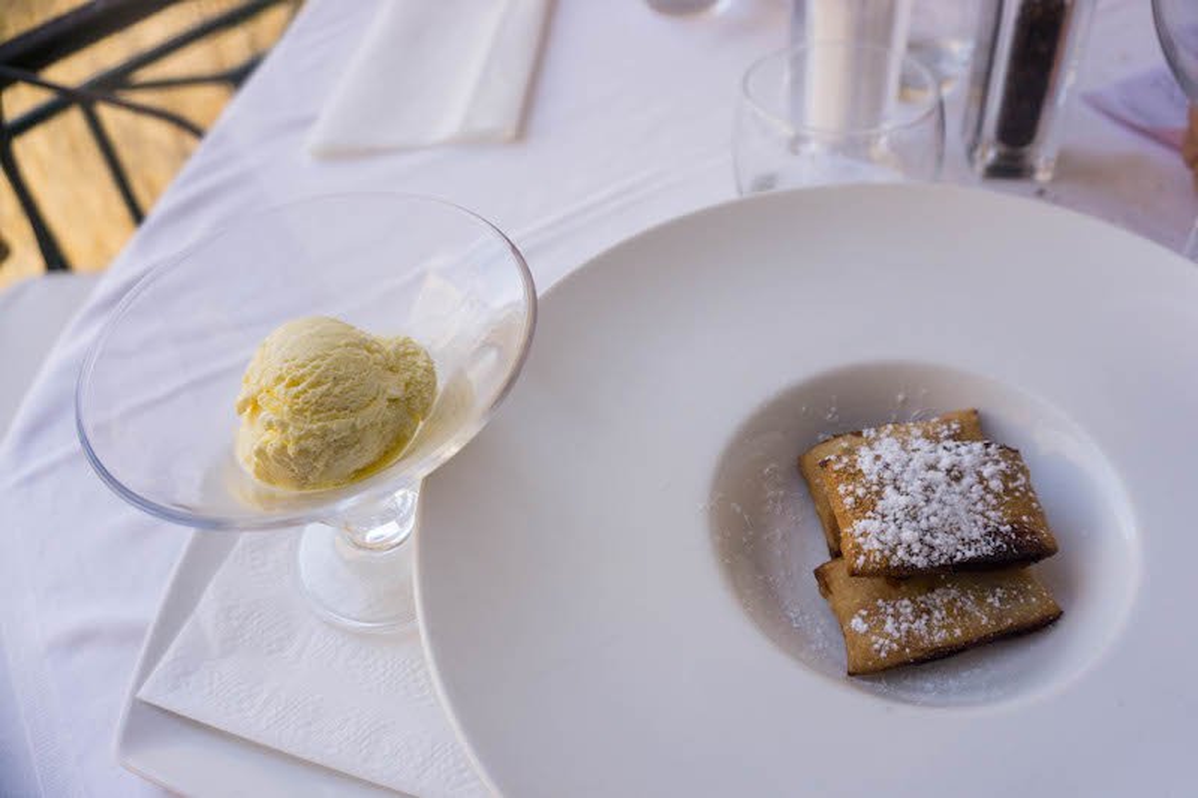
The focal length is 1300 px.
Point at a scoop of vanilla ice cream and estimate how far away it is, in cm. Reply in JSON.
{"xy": [330, 403], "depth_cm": 35.4}
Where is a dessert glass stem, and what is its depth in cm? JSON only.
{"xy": [363, 566], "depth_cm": 35.9}
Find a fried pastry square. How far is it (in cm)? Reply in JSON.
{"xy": [932, 613], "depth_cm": 32.9}
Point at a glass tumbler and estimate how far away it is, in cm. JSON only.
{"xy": [837, 119], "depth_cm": 45.9}
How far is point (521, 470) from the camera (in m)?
0.347
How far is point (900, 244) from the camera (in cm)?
39.6
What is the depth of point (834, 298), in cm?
39.0
